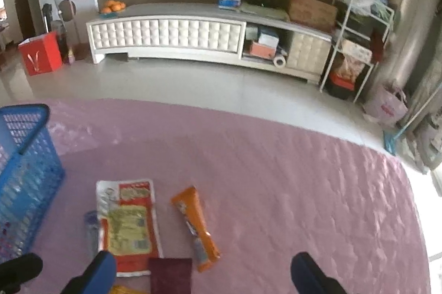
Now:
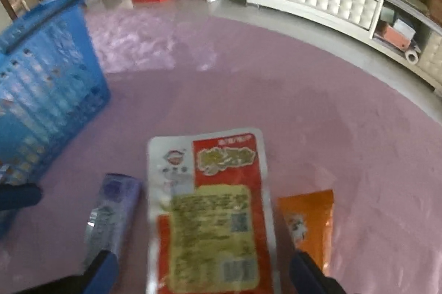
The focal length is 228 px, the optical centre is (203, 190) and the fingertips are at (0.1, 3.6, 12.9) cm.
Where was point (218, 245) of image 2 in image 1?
[131, 232]
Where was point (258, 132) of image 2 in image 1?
[150, 180]
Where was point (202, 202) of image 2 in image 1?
[123, 212]
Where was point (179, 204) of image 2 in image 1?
[111, 213]
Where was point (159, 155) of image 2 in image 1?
[102, 190]
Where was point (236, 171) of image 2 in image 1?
[139, 199]
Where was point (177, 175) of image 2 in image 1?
[111, 200]
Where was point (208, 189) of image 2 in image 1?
[126, 207]
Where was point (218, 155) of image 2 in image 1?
[131, 191]
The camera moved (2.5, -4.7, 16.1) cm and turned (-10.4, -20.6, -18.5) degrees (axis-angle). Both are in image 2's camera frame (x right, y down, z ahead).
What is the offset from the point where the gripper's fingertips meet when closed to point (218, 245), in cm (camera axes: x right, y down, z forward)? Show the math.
Match in image 1: (131, 232)
Lens distortion: small
Corrected for the turn = (131, 232) rotated by (10.4, 20.6, 18.5) degrees = (212, 179)
Parallax in y = 179 − 245 = -66 px
Pixels from centre = 179 − 190 = -11 px
Depth = (focal length × move down − pixels from centre × move ahead) ÷ parallax = (228 × (-4.7) − (-11) × 16.1) ÷ (-66) = (-1071.6 − (-177.1)) ÷ (-66) = -894.5 ÷ (-66) = 13.6 cm
Right of the camera = (x − centre x) × depth ÷ focal length = (218 − 203) × 13.6 ÷ 228 = 0.9 cm
Down from the camera = (y − centre y) × depth ÷ focal length = (245 − 190) × 13.6 ÷ 228 = 3.3 cm
Offset = (right, down, depth) − fingertips = (0.9, 3.3, 13.6) − (0.1, 3.6, 12.9) = (0.8, -0.3, 0.7) cm
Between the fingers? maybe
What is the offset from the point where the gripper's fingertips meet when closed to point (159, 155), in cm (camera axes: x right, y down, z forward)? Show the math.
Match in image 1: (102, 190)
Lens distortion: too large to triangulate
Depth by eye ≈ 16.6 cm
Right of the camera = (x − centre x) × depth ÷ focal length = (159 − 203) × 16.6 ÷ 228 = -3.2 cm
Down from the camera = (y − centre y) × depth ÷ focal length = (155 − 190) × 16.6 ÷ 228 = -2.5 cm
Offset = (right, down, depth) − fingertips = (-3.2, -2.5, 16.6) − (0.1, 3.6, 12.9) = (-3.3, -6.1, 3.7) cm
Between the fingers? no
